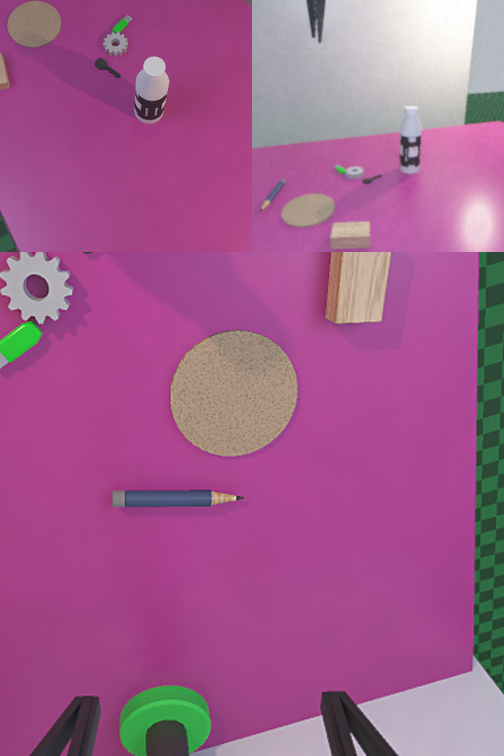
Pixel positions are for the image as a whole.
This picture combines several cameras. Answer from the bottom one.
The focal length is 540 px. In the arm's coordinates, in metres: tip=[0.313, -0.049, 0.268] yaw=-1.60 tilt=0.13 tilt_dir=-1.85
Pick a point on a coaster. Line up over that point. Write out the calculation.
Coaster: at (234, 393)
Going straight down, the gripper lands at: (150, 359)
Gap right in the image ≈ 0.058 m
Gap up in the image ≈ -0.025 m
Image right, in the arm's axes = (cos(yaw), sin(yaw)) = (cos(-1.60), sin(-1.60)) = (-0.029, -1.000)
Image up, in the arm's axes = (-sin(yaw), cos(yaw)) = (1.000, -0.029)
Move = gap right × image right + gap up × image up = 0.058 × (-0.029, -1.000) + (-0.025) × (1.000, -0.029) = (-0.027, -0.057) m
Target = tip + move = (0.313, -0.049) + (-0.027, -0.057) = (0.286, -0.106) m
Distance to move = √((-0.027)² + (-0.057)²) = 0.063 m
Lined up before moving (within 0.02 m)? 0.063 ≥ 0.02, so no
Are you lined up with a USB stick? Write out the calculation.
USB stick: at (13, 345)
Going straight down, the gripper lands at: (150, 359)
Gap right in the image ≈ -0.086 m
Gap up in the image ≈ 0.014 m
Image right, in the arm's axes = (cos(yaw), sin(yaw)) = (cos(-1.60), sin(-1.60)) = (-0.029, -1.000)
Image up, in the arm's axes = (-sin(yaw), cos(yaw)) = (1.000, -0.029)
Move = gap right × image right + gap up × image up = -0.086 × (-0.029, -1.000) + 0.014 × (1.000, -0.029) = (0.016, 0.086) m
Target = tip + move = (0.313, -0.049) + (0.016, 0.086) = (0.329, 0.037) m
Distance to move = √(0.016² + 0.086²) = 0.087 m
Lined up (within 0.02 m)? 0.087 ≥ 0.02, so no
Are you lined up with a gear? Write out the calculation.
Gear: at (25, 297)
Going straight down, the gripper lands at: (150, 359)
Gap right in the image ≈ -0.073 m
Gap up in the image ≈ 0.044 m
Image right, in the arm's axes = (cos(yaw), sin(yaw)) = (cos(-1.60), sin(-1.60)) = (-0.029, -1.000)
Image up, in the arm's axes = (-sin(yaw), cos(yaw)) = (1.000, -0.029)
Move = gap right × image right + gap up × image up = -0.073 × (-0.029, -1.000) + 0.044 × (1.000, -0.029) = (0.046, 0.072) m
Target = tip + move = (0.313, -0.049) + (0.046, 0.072) = (0.359, 0.023) m
Distance to move = √(0.046² + 0.072²) = 0.085 m
Lined up (within 0.02 m)? 0.085 ≥ 0.02, so no
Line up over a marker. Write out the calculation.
Marker: at (168, 498)
Going straight down, the gripper lands at: (150, 359)
Gap right in the image ≈ 0.007 m
Gap up in the image ≈ -0.103 m
Image right, in the arm's axes = (cos(yaw), sin(yaw)) = (cos(-1.60), sin(-1.60)) = (-0.029, -1.000)
Image up, in the arm's axes = (-sin(yaw), cos(yaw)) = (1.000, -0.029)
Move = gap right × image right + gap up × image up = 0.007 × (-0.029, -1.000) + (-0.103) × (1.000, -0.029) = (-0.103, -0.004) m
Target = tip + move = (0.313, -0.049) + (-0.103, -0.004) = (0.210, -0.053) m
Distance to move = √((-0.103)² + (-0.004)²) = 0.103 m
Lined up before moving (within 0.02 m)? 0.103 ≥ 0.02, so no
